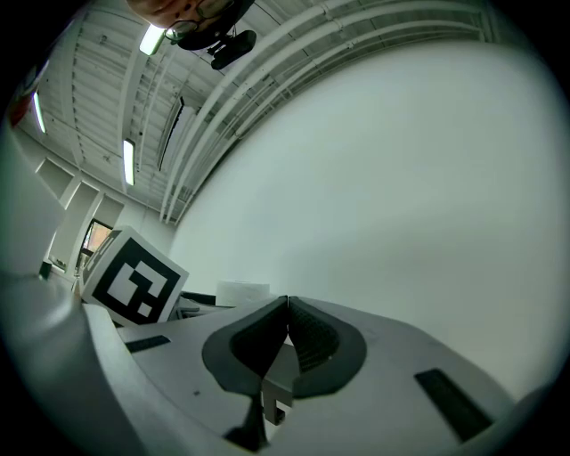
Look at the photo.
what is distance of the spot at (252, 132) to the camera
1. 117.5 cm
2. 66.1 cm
1
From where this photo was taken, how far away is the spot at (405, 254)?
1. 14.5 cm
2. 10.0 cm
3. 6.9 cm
1
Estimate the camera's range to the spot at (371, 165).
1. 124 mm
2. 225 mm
2
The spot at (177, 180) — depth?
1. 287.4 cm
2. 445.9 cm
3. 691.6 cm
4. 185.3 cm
4
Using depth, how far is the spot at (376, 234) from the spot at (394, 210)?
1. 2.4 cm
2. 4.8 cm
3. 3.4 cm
2
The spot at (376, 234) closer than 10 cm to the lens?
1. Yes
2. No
2
